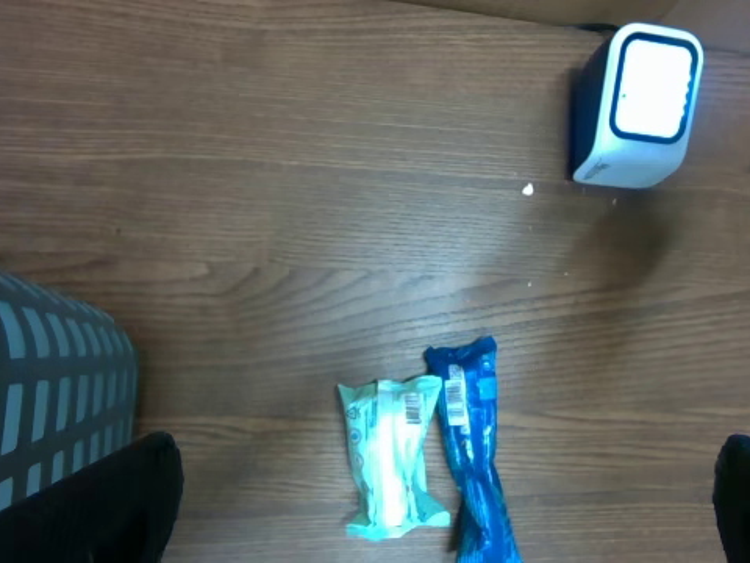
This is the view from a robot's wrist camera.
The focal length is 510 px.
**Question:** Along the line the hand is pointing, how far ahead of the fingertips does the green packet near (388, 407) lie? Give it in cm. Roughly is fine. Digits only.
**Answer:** 24

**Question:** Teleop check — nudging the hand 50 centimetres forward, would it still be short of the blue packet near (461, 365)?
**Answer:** No.

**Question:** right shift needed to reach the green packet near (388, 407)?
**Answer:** No.

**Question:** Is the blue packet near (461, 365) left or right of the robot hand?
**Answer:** right

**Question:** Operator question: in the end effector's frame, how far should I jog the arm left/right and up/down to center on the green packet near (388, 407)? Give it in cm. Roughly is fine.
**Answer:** left: 4; down: 19

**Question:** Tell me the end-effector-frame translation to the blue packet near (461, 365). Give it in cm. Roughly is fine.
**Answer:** right: 2; down: 18; forward: 28

